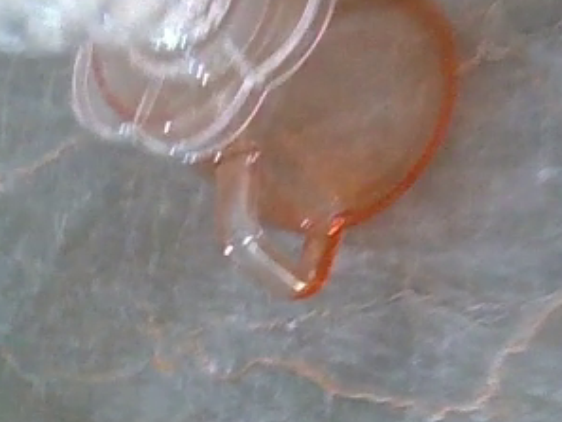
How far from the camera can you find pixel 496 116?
247 millimetres

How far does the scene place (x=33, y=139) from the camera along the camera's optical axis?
0.409 m

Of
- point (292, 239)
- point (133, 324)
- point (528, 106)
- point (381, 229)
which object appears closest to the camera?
point (528, 106)

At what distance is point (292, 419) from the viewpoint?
26.8cm

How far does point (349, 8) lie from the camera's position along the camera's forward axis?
0.981ft

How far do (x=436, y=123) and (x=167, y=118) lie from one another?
0.101 meters

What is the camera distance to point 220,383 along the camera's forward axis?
29.2 cm

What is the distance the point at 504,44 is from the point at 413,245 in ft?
0.255

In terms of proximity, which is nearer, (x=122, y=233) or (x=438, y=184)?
(x=438, y=184)

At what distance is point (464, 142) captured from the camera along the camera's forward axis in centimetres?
25.2

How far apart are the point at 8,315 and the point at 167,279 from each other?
10.6 centimetres

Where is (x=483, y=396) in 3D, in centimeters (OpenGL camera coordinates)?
(6.3, -5.8, -22.6)

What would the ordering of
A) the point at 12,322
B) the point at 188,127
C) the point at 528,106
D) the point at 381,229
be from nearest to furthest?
the point at 188,127, the point at 528,106, the point at 381,229, the point at 12,322

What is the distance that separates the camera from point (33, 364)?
1.190 feet

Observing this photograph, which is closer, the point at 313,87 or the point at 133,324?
the point at 313,87

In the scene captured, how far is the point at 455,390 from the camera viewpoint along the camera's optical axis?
0.232 m

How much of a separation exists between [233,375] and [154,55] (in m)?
0.132

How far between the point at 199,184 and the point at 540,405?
173 mm

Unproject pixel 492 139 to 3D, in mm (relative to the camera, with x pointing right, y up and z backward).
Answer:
(72, 25, -246)

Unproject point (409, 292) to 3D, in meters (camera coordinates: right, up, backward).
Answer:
(0.044, -0.028, -0.251)

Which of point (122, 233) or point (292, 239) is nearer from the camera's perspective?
point (292, 239)

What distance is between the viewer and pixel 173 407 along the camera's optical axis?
30.4 cm
